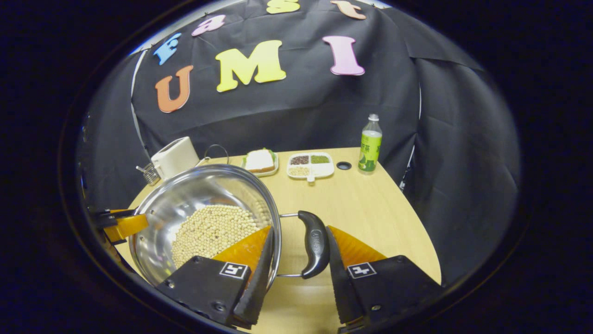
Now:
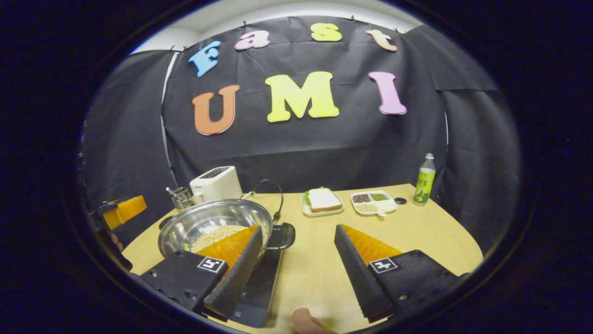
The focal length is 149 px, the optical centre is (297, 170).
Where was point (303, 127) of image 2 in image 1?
[250, 93]
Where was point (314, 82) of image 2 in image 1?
[262, 50]
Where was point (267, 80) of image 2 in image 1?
[217, 56]
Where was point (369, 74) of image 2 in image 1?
[324, 38]
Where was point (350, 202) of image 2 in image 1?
[287, 164]
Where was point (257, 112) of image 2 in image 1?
[208, 85]
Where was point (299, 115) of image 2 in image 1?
[246, 82]
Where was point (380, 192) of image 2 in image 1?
[322, 154]
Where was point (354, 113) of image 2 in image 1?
[302, 75]
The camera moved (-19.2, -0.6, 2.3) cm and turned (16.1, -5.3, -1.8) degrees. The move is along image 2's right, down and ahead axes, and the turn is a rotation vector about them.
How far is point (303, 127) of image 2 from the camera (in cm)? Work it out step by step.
In image 1: (250, 93)
Lens distortion: too large to triangulate
Depth by eye ≈ 71.7 cm
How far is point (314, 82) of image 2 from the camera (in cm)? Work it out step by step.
In image 1: (262, 50)
Lens distortion: too large to triangulate
Depth by eye ≈ 65.1 cm
